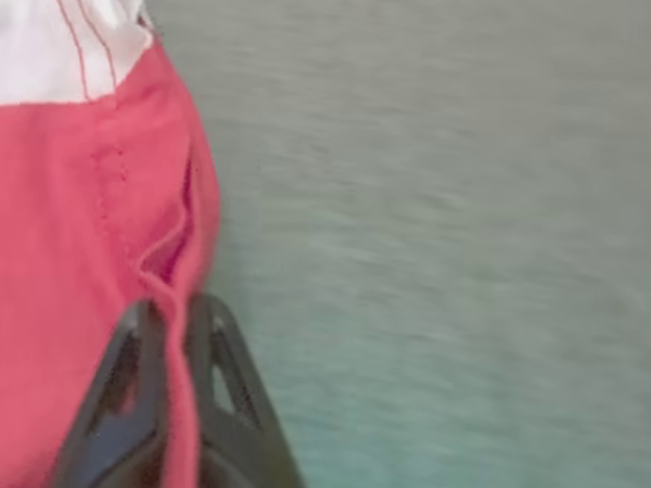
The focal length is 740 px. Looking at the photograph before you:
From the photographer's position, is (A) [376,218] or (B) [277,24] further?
(B) [277,24]

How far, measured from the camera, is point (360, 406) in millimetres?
128

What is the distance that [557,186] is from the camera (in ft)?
0.574

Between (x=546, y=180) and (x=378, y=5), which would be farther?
(x=378, y=5)

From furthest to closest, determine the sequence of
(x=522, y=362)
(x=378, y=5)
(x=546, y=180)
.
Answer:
(x=378, y=5), (x=546, y=180), (x=522, y=362)

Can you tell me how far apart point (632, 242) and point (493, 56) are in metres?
0.058

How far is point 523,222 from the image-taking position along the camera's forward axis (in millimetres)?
165

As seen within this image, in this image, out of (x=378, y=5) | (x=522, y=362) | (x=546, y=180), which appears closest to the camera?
(x=522, y=362)

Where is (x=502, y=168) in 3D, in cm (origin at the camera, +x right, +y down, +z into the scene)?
(3.7, -1.6, 17.3)

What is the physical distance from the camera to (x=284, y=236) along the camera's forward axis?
14.3 cm

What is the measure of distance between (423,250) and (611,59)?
0.096 meters

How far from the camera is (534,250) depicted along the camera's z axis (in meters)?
0.162

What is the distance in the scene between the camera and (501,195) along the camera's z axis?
0.168 meters

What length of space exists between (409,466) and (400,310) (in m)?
0.029

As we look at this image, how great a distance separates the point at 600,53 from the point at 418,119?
2.66 inches

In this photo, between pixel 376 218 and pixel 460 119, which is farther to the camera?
pixel 460 119

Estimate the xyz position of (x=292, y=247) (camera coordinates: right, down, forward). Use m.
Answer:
(-0.006, 0.001, 0.142)

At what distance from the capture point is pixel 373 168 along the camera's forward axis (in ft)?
0.529

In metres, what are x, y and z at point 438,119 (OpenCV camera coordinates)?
(0.024, -0.028, 0.177)

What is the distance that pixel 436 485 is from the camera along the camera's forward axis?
4.91 inches

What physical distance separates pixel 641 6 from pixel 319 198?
13.8 cm

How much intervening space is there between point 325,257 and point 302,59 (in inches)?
2.21

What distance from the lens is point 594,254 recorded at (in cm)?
16.6
